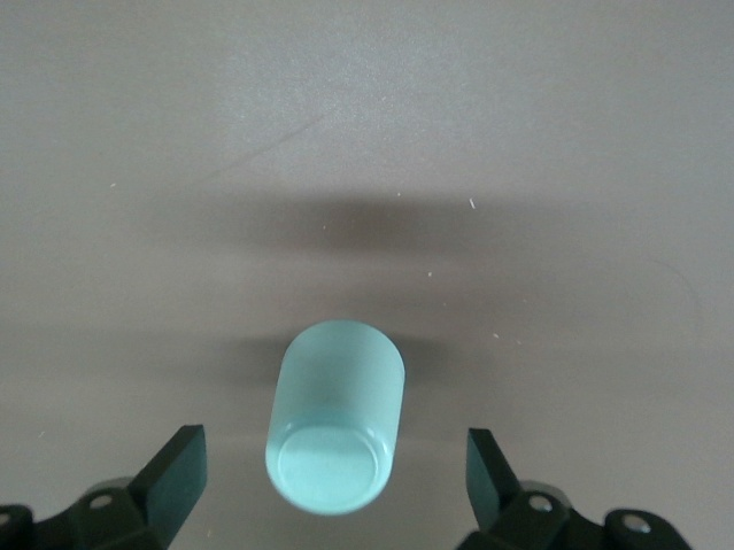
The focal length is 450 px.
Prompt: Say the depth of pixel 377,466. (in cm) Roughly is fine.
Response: Approximately 19 centimetres.

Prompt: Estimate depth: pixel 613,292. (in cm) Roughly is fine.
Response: 25 centimetres.

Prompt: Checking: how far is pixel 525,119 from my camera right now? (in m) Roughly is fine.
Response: 0.23 metres, roughly.

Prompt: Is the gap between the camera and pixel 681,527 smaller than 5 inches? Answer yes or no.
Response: No.

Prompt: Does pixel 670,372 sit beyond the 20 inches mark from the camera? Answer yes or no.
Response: No.

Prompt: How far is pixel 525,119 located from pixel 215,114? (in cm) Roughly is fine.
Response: The distance is about 16 centimetres.

